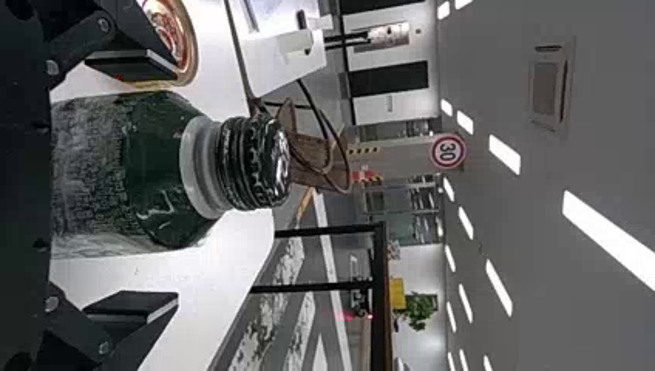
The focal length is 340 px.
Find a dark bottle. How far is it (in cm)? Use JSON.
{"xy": [158, 167], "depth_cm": 11.4}
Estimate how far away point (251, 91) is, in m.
0.739
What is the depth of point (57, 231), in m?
0.119
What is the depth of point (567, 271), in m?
3.356
